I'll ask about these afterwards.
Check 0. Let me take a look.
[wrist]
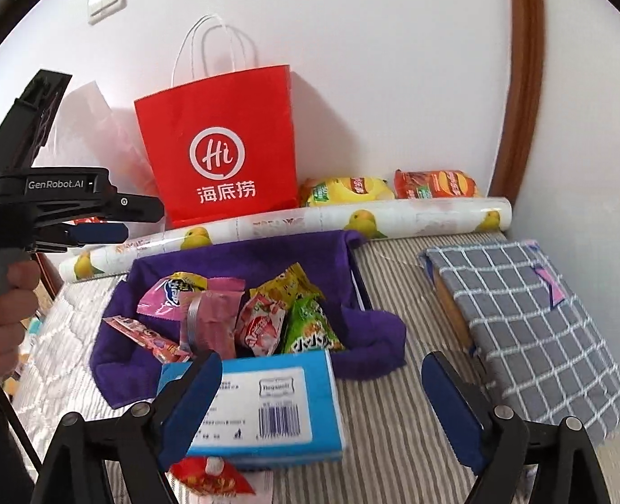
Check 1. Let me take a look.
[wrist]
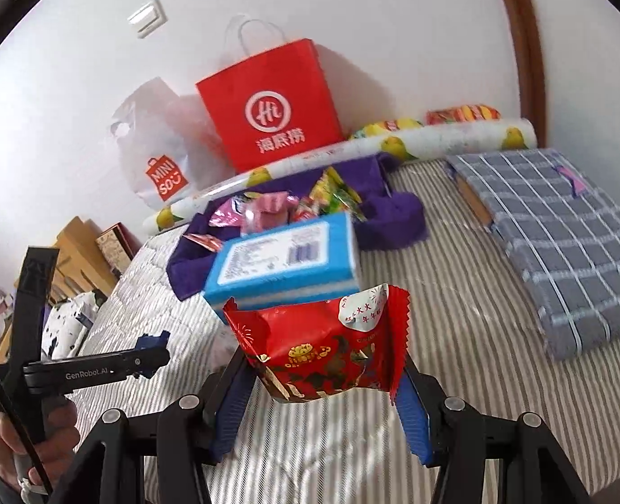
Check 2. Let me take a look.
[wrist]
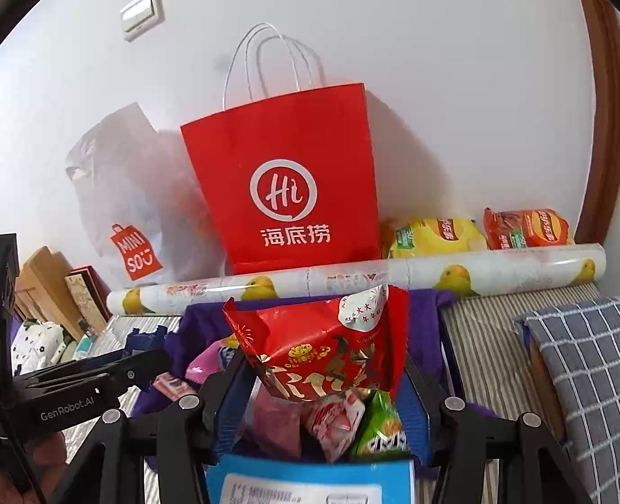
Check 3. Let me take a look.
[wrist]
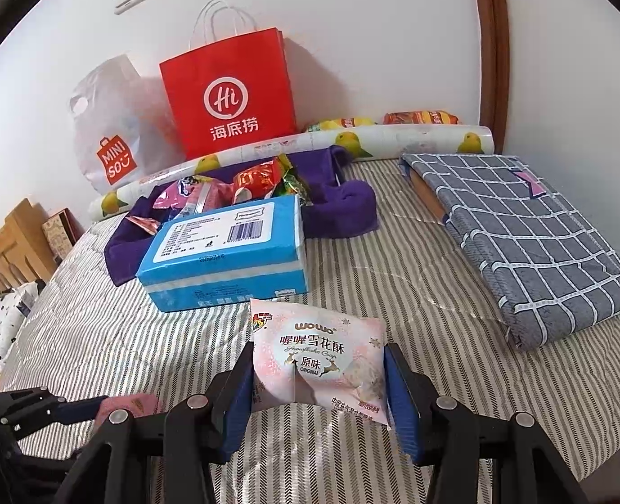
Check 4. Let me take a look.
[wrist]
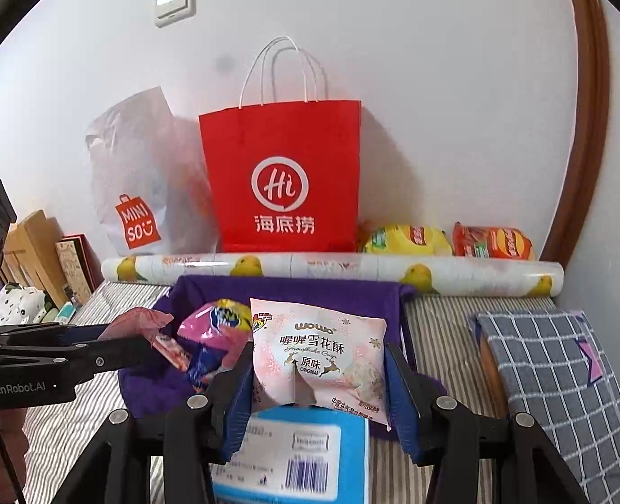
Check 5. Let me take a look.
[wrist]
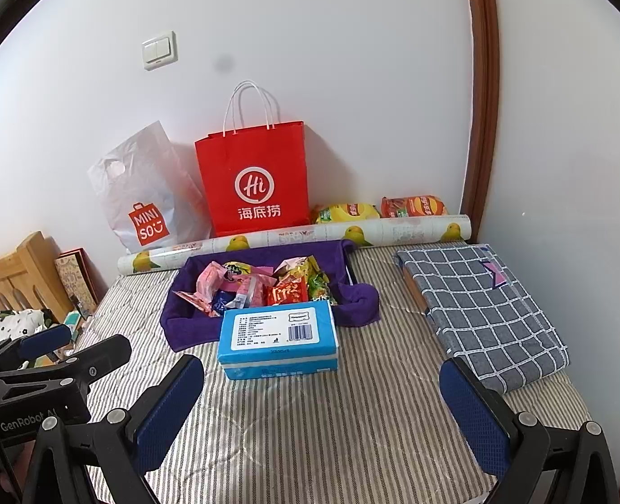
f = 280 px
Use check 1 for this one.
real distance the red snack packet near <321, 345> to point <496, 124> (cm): 52.9
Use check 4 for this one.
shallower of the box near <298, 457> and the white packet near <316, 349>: white packet
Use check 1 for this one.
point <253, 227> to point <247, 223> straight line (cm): 1.0
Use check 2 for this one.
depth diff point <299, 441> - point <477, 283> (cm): -9.5
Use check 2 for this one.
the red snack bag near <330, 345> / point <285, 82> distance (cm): 39.1
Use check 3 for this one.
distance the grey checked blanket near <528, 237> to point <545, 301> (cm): 9.3
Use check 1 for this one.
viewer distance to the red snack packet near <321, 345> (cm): 8.9
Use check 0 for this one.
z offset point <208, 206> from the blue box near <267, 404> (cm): 24.5
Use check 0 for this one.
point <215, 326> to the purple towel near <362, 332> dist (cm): 14.7
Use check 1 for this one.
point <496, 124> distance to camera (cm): 38.9
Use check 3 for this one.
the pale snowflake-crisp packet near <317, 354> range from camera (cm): 9.4
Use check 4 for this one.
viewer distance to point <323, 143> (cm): 35.0
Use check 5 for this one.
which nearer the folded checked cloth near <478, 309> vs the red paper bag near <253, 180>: folded checked cloth
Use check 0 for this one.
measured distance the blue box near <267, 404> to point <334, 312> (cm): 14.9
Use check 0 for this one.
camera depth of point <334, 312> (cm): 31.3
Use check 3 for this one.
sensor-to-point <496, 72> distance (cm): 43.4
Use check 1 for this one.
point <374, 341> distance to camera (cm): 9.1
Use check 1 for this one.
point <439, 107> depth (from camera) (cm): 52.1
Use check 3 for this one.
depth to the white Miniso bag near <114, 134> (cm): 41.6
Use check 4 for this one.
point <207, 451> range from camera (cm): 5.8
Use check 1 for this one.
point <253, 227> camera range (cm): 35.1
